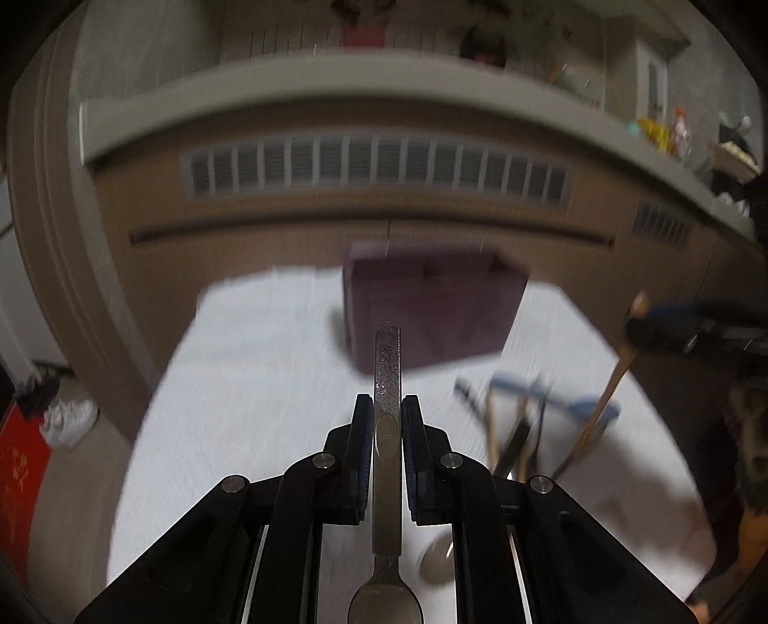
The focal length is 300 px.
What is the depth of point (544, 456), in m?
0.22
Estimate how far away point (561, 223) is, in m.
0.41
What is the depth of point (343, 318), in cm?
36.9
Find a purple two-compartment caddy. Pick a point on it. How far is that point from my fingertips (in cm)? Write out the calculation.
Where the fingertips would meet: at (384, 401), depth ≈ 13.1 cm
Purple two-compartment caddy: at (432, 307), depth ≈ 25.9 cm
Forward = object depth - fingertip depth = 25.9 - 13.1 = 12.8 cm
Right of the fingertips ≈ 4.2 cm
Down from the fingertips ≈ -5.0 cm
Straight-line distance = √(forward² + right² + down²) = √(12.8² + 4.2² + (-5.0)²) = 14.4 cm
